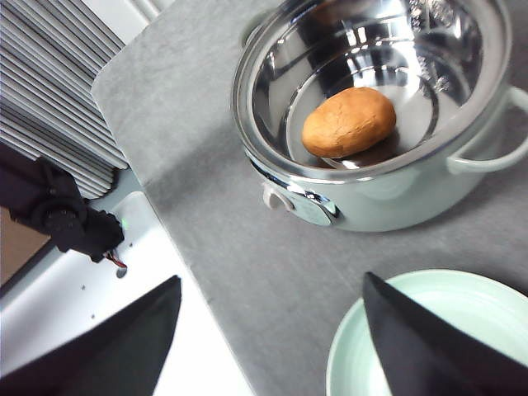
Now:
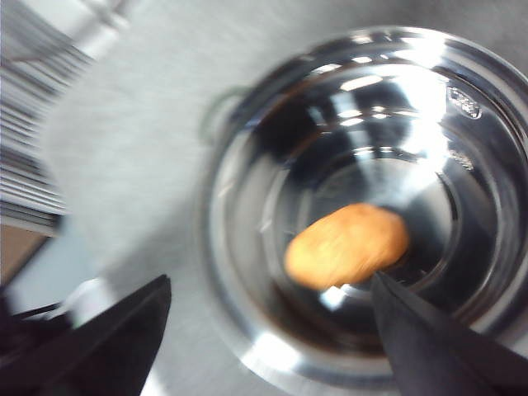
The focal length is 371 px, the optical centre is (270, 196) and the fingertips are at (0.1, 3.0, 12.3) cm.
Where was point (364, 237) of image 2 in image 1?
[361, 104]
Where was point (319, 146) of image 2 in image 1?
[336, 66]
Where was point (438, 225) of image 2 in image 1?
[421, 120]
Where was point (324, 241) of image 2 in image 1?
[332, 110]
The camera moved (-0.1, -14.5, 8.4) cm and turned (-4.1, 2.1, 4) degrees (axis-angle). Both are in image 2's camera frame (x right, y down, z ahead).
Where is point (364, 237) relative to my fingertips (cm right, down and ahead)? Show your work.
In image 1: (361, 104)
Lens distortion: small
Corrected for the turn = (361, 104) rotated by (4.1, -2.1, -4) degrees = (341, 70)
Shift in y = 70 - 237 = -167 px
Pixels from centre = 70 - 196 = -126 px
Depth = (focal length * move down - pixels from centre * move ahead) / shift = (371 * (-14.5) - (-126) * 8.4) / (-167) = (-5379.5 - (-1058.4)) / (-167) = -4321.1 / (-167) = 25.9 cm
Right of the camera = (x - centre x) * depth / focal length = (364 - 270) * 25.9 / 371 = 6.6 cm
Down from the camera = (y - centre y) * depth / focal length = (237 - 196) * 25.9 / 371 = 2.9 cm
Offset = (right, down, depth) - fingertips = (6.6, 2.9, 25.9) - (0.1, 3.0, 12.3) = (6.5, -0.1, 13.6) cm
If I closed now, would that point be between the fingertips? no
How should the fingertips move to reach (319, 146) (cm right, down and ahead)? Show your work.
In image 1: (336, 66)
Lens distortion: small
Corrected for the turn = (336, 66) rotated by (4.1, -2.1, -4) degrees = (313, 32)
Shift in y = 32 - 146 = -114 px
Pixels from centre = 32 - 196 = -164 px
Depth = (focal length * move down - pixels from centre * move ahead) / shift = (371 * (-14.5) - (-164) * 8.4) / (-114) = (-5379.5 - (-1377.6)) / (-114) = -4001.9 / (-114) = 35.1 cm
Right of the camera = (x - centre x) * depth / focal length = (319 - 270) * 35.1 / 371 = 4.6 cm
Down from the camera = (y - centre y) * depth / focal length = (146 - 196) * 35.1 / 371 = -4.7 cm
Offset = (right, down, depth) - fingertips = (4.6, -4.7, 35.1) - (0.1, 3.0, 12.3) = (4.5, -7.7, 22.8) cm
If I closed now, would that point be between the fingertips? no
